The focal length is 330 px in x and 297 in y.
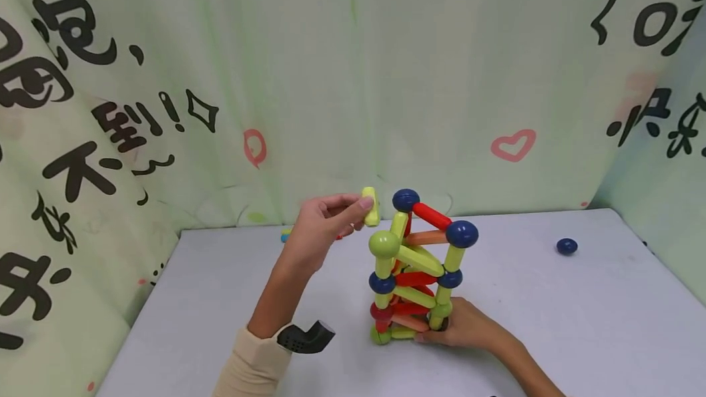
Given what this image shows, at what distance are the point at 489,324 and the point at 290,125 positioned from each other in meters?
0.496

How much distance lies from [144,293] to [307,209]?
49.4 cm

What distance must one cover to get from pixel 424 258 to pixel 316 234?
0.133m

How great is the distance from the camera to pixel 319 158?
0.655 meters

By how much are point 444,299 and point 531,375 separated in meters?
0.142

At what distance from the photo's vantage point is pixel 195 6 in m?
0.473

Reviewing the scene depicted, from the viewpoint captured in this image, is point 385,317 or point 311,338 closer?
point 311,338

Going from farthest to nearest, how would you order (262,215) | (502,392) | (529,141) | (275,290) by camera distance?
(262,215)
(529,141)
(502,392)
(275,290)

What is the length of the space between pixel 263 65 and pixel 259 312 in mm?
438

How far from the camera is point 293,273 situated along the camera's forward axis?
35.5cm

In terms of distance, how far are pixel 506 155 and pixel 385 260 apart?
42.8cm

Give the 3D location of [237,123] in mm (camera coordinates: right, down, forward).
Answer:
(-214, -154, 597)

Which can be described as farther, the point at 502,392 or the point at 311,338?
the point at 502,392

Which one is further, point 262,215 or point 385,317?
point 262,215

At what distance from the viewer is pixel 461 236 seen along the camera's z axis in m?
0.366

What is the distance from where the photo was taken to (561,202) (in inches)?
29.95

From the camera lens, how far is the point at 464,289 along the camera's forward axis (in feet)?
2.006

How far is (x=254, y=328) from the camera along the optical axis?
36.1 cm

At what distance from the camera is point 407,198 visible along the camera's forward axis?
0.415m

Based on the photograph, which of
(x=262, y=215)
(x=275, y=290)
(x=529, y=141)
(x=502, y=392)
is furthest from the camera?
(x=262, y=215)

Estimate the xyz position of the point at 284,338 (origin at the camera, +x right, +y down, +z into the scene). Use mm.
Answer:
(-79, 179, 366)

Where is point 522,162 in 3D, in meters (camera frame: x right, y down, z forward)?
(0.345, -0.080, 0.683)

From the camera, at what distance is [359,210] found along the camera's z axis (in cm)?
37.1
